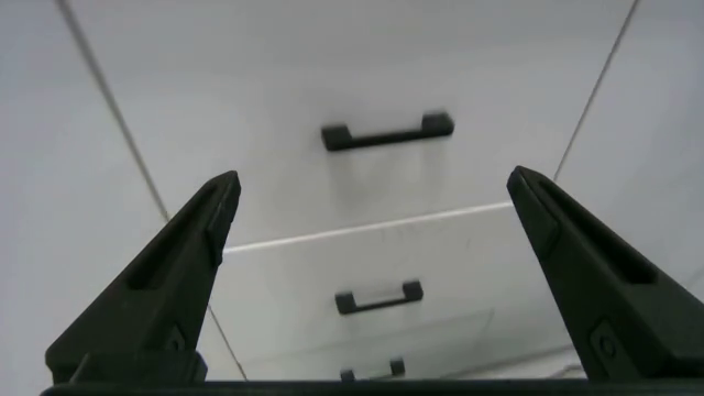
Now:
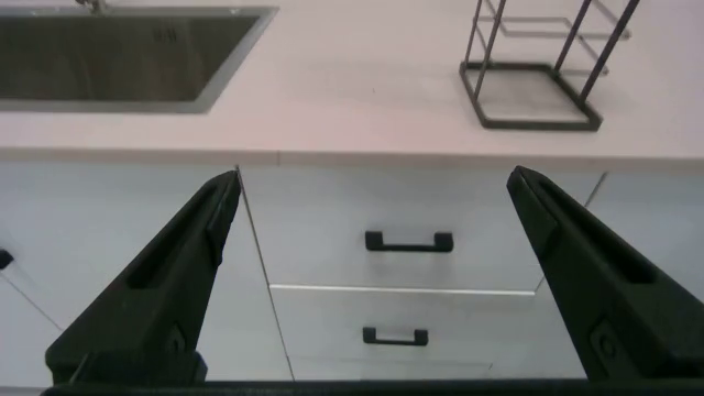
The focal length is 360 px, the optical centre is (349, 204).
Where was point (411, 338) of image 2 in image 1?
[400, 295]
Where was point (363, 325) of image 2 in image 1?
[337, 288]
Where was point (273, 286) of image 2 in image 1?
hidden
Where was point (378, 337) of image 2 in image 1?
[358, 302]
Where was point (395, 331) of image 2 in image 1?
[378, 288]
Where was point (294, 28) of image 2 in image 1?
out of view
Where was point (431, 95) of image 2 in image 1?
out of view
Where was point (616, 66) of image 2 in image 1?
out of view
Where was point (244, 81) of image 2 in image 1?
out of view
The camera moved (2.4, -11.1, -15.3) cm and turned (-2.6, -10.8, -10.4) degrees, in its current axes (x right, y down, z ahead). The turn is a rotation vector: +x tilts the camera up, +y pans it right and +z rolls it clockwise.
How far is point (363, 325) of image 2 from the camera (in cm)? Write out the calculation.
Same point in image 1: (337, 288)
Lens distortion: small
With the camera's turn undone = (337, 288) rotated by (2.6, 10.8, 10.4) degrees = (391, 274)
Disparity in y = 274 - 325 = -51 px
Pixels from centre = 274 - 204 = 70 px
Depth = (focal length * move down - pixels from centre * move ahead) / disparity = (360 * (-11.1) - 70 * (-15.3)) / (-51) = (-3996 - (-1071)) / (-51) = -2925 / (-51) = 57.4 cm
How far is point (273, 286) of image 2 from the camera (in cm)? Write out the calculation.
Same point in image 1: hidden, so can't triangulate
Depth ≈ 50.3 cm
